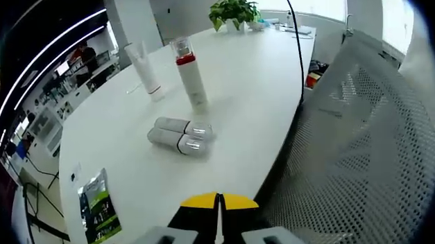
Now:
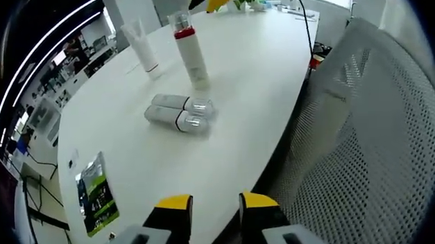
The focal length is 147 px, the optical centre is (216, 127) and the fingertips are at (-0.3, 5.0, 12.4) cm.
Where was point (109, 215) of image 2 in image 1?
[111, 229]
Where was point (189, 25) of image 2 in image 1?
[189, 52]
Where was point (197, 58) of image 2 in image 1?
[197, 84]
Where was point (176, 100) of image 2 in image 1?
[177, 124]
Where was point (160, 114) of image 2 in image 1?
[162, 136]
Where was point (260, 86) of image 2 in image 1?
[257, 109]
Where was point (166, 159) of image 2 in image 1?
[167, 179]
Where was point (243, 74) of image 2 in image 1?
[241, 96]
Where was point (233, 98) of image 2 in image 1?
[231, 121]
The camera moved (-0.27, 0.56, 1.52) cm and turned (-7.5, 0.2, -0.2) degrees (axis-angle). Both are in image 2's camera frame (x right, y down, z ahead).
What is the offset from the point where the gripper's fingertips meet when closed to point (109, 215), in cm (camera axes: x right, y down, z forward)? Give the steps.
Match in image 1: (111, 229)
Lens distortion: too large to triangulate
Estimated depth ≈ 15.9 cm
Right of the camera ≈ -17.9 cm
Down from the camera ≈ 14.7 cm
Offset = (right, down, depth) − fingertips = (-17.9, 14.7, 15.9) − (-0.3, 5.0, 12.4) = (-17.6, 9.7, 3.5) cm
Is that point where the fingertips would close? no
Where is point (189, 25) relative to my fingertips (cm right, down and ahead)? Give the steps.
Match in image 1: (189, 52)
Lens distortion: too large to triangulate
Estimated depth ≈ 20.0 cm
Right of the camera ≈ -4.7 cm
Down from the camera ≈ -17.1 cm
Offset = (right, down, depth) − fingertips = (-4.7, -17.1, 20.0) − (-0.3, 5.0, 12.4) = (-4.4, -22.1, 7.6) cm
Is that point where the fingertips would close? no
